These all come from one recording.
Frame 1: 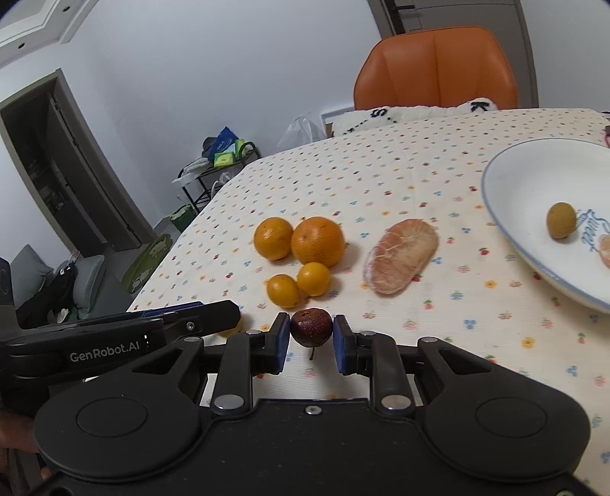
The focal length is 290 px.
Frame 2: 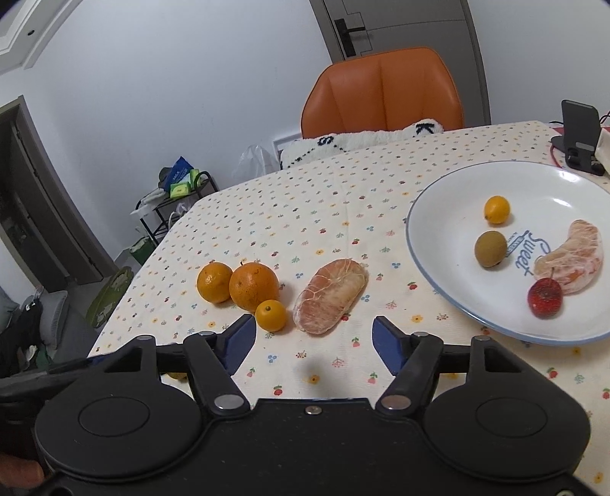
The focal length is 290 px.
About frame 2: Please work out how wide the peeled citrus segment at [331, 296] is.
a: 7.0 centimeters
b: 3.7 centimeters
b
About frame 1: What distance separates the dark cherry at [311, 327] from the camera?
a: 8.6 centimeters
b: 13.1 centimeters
b
